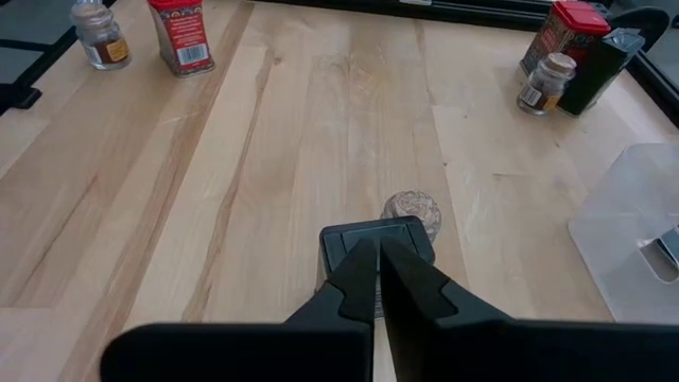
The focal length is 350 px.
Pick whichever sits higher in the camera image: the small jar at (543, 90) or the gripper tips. the small jar at (543, 90)
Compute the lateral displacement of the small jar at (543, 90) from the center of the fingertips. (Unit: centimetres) 21.5 to the right
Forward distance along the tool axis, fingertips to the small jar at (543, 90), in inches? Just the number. 11.9
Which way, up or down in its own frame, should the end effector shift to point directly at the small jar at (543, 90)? up
